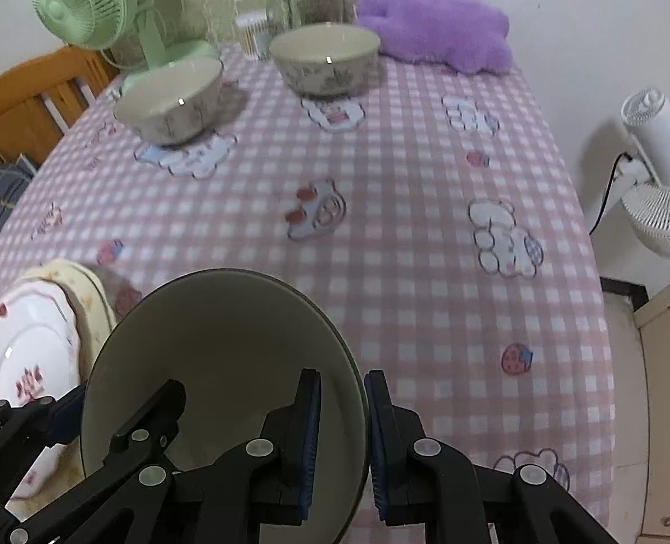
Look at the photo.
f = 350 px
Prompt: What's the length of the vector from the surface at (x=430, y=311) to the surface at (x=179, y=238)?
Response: 214 mm.

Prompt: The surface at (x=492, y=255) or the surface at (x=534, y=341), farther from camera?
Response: The surface at (x=492, y=255).

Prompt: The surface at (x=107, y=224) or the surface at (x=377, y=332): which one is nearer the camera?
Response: The surface at (x=377, y=332).

